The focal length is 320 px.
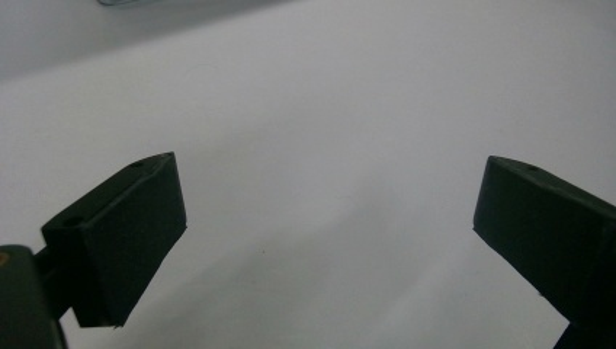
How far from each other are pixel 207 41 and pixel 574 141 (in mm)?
246

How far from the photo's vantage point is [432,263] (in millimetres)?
142

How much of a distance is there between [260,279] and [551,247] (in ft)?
0.318

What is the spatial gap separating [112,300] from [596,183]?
24.1cm

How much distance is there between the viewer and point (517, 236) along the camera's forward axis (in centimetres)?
7.9

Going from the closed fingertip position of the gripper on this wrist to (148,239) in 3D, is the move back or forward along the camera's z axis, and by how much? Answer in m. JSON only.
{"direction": "back", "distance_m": 0.037}

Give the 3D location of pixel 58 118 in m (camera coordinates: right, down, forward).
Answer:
(-0.123, -0.028, 0.155)

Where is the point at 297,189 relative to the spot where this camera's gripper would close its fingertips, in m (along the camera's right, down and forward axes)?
(-0.015, 0.005, 0.042)

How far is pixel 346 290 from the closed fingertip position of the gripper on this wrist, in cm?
5.0

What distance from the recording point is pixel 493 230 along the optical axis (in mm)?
87

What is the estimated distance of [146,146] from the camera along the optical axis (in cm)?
15.4

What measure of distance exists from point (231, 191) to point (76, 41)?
0.455ft

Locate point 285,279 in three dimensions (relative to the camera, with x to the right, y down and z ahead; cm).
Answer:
(-0.9, 4.3, 12.9)

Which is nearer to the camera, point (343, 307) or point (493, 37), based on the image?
point (343, 307)

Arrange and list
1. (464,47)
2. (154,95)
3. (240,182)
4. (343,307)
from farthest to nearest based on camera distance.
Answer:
(464,47)
(154,95)
(240,182)
(343,307)

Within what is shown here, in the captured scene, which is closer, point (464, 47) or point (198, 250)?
point (198, 250)

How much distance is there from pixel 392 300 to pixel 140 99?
0.161 m

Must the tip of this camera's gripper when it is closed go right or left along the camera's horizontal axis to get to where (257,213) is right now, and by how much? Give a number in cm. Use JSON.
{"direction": "left", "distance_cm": 3.3}

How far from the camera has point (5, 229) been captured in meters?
0.123

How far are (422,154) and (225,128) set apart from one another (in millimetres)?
109

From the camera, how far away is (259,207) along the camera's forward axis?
0.145 metres

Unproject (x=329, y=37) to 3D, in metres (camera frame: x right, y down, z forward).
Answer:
(0.015, -0.098, 0.224)

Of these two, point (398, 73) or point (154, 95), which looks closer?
point (154, 95)

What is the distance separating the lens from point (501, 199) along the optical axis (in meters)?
0.084

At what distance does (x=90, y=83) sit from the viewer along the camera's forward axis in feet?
0.557

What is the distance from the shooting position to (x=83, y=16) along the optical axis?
198mm

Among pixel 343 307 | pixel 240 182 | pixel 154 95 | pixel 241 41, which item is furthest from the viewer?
pixel 241 41
